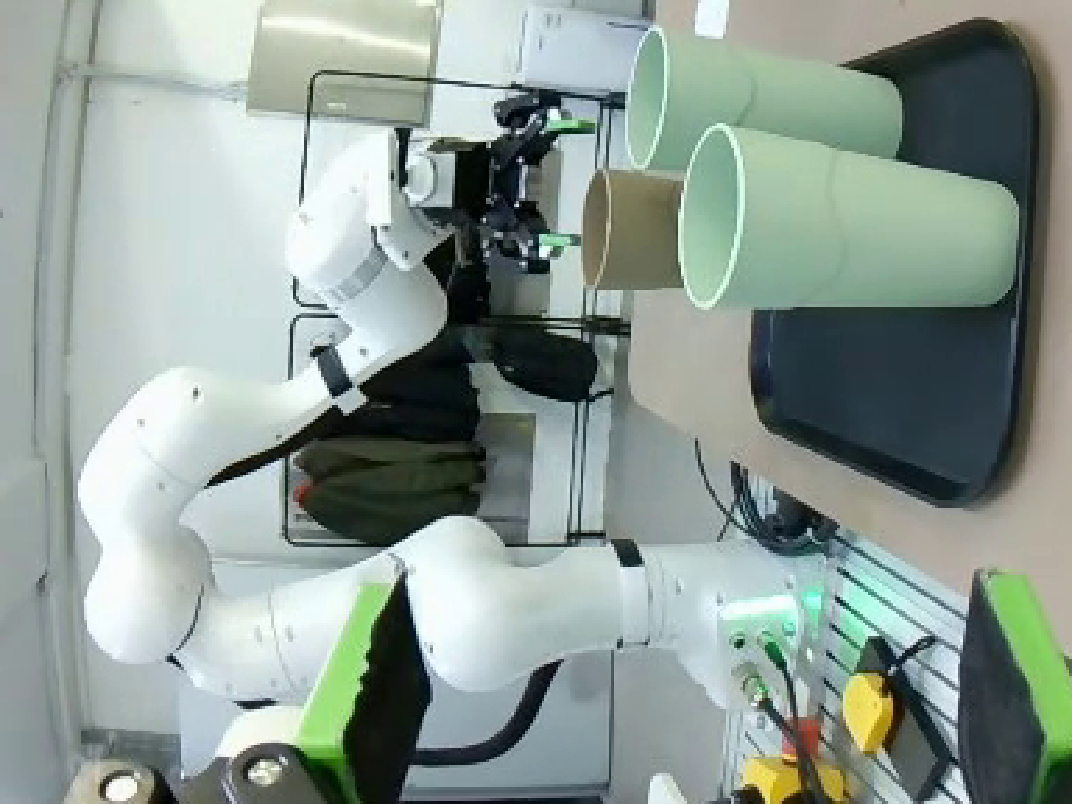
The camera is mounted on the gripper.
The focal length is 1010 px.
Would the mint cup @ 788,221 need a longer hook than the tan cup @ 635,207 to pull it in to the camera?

No.

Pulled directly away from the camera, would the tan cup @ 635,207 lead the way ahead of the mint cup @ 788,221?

Yes.

